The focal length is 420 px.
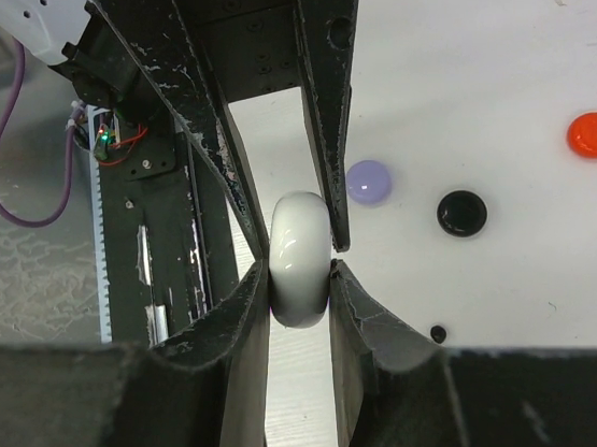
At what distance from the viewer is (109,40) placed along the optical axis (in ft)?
1.334

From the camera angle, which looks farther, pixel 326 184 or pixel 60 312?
pixel 60 312

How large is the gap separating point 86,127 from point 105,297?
23.0 centimetres

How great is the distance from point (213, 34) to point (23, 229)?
503mm

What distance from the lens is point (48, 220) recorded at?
0.520 m

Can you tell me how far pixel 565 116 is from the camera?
1.453 ft

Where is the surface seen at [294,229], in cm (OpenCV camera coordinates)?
(-0.1, 0.2, 13.4)

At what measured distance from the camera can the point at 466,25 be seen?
19.27 inches

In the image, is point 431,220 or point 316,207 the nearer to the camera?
point 316,207

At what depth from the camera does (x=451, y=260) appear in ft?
1.408

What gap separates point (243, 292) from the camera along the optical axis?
109 millimetres

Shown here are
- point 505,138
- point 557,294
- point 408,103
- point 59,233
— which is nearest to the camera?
point 557,294

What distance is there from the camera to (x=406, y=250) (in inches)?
17.32

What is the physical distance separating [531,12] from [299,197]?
0.493 metres

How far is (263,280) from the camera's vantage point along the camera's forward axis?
122mm

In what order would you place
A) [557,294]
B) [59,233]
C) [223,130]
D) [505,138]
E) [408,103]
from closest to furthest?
1. [223,130]
2. [557,294]
3. [505,138]
4. [408,103]
5. [59,233]

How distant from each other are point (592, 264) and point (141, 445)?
0.475 m

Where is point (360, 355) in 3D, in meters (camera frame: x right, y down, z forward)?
(0.011, 0.023, 0.072)

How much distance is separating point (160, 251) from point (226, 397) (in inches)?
17.79

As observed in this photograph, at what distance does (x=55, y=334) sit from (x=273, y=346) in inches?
10.18

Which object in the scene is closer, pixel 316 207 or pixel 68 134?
pixel 316 207

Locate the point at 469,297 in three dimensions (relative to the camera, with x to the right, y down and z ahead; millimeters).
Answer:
(172, 74, 417)

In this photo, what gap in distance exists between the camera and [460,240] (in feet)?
1.418
